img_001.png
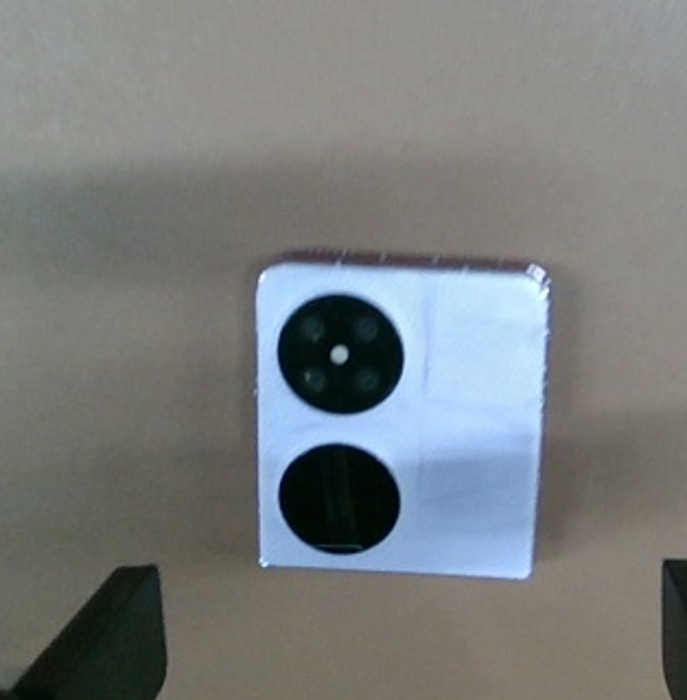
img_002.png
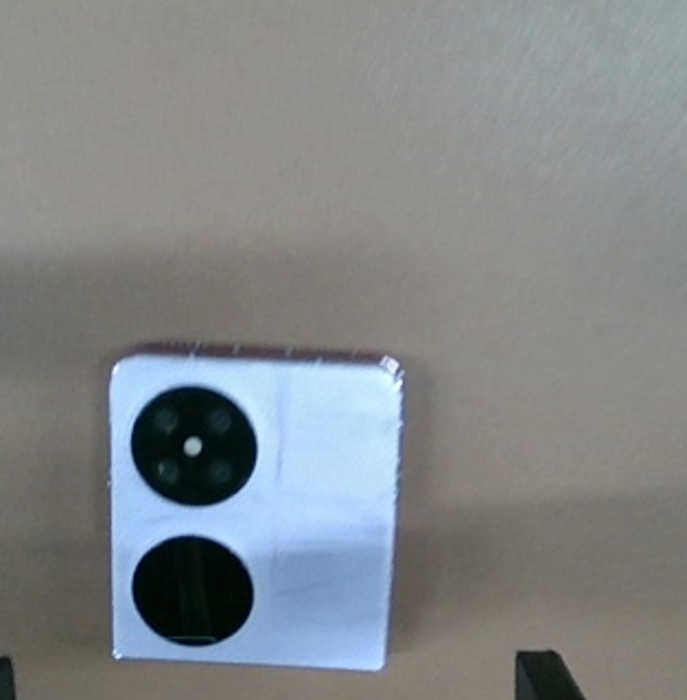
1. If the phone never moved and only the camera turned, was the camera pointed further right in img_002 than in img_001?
yes
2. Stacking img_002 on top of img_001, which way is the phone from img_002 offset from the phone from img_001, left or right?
left
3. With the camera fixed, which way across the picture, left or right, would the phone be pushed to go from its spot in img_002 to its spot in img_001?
right
